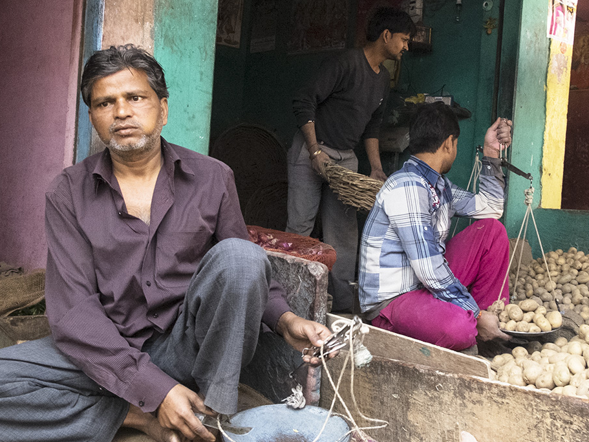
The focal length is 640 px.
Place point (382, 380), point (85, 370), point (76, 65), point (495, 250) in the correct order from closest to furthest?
point (85, 370) → point (382, 380) → point (76, 65) → point (495, 250)

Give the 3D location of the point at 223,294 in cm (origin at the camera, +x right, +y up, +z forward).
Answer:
(-21, -22, 194)

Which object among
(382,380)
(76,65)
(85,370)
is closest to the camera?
(85,370)

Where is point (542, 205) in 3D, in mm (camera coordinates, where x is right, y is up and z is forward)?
(1957, 122, 5072)

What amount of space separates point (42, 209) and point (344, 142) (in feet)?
6.71

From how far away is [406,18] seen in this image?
4092 mm

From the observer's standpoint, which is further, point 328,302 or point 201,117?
point 328,302

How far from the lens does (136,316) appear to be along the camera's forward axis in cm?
215

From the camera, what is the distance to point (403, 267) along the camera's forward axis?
119 inches

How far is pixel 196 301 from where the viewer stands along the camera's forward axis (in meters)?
2.00

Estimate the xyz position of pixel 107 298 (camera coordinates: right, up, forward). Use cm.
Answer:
(-62, -25, 212)

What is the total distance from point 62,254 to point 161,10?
1.23 metres

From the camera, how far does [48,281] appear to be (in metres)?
2.10

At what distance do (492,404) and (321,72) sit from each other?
277 centimetres

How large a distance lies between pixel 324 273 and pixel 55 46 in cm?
183

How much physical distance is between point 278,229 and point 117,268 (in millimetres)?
3771

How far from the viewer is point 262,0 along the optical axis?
249 inches

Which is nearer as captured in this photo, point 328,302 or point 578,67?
point 328,302

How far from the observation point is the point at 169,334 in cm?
219

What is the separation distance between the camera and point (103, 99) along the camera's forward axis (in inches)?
86.5

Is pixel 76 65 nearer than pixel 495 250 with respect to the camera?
Yes

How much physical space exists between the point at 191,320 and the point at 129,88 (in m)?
0.81

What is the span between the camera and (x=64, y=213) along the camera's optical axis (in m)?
2.13
